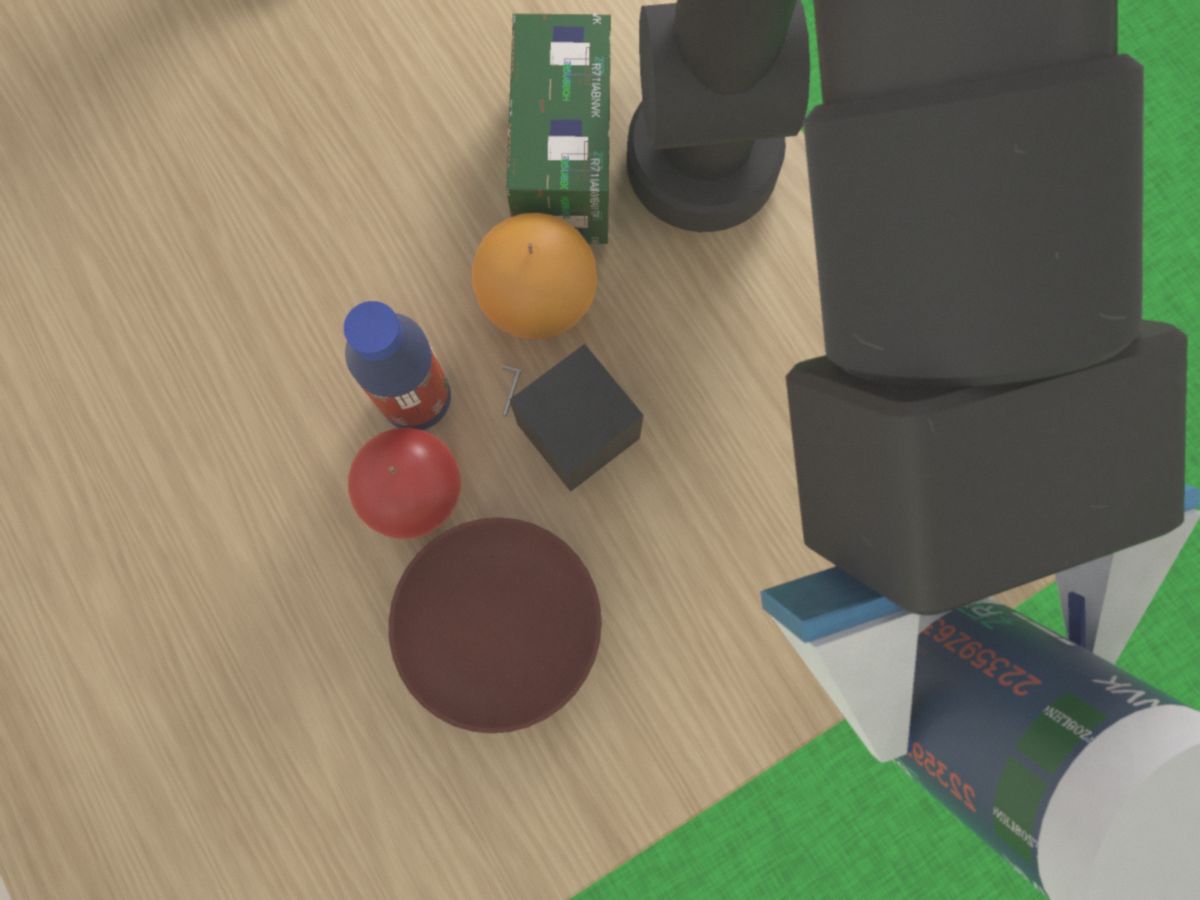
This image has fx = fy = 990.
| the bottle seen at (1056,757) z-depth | 22.8 centimeters |
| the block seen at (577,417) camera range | 60.2 centimeters |
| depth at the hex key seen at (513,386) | 66.5 centimeters |
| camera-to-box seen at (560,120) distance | 62.9 centimeters |
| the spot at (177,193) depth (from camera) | 70.2 centimeters |
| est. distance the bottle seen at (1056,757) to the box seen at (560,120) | 50.6 centimeters |
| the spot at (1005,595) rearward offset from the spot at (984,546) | 40.8 centimeters |
